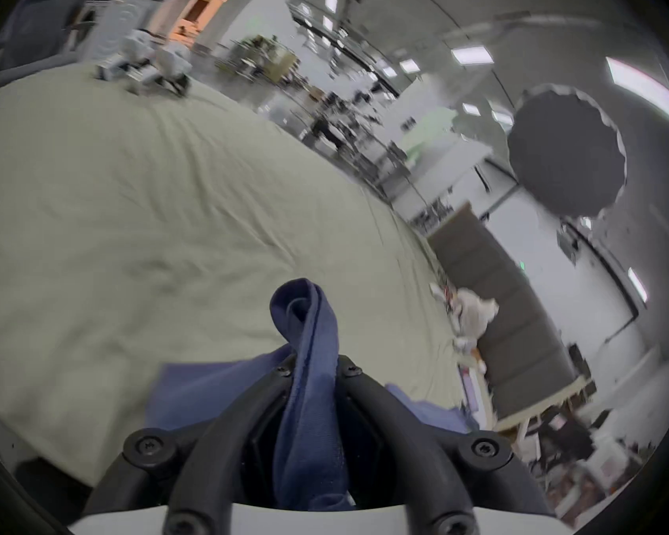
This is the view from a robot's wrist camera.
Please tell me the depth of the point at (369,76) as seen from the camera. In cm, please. 493.9
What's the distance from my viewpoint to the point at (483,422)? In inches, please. 19.6
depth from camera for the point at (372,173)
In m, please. 4.628
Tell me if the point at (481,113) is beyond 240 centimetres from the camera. yes
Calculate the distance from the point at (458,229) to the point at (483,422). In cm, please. 102.3
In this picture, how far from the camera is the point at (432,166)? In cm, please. 313.6
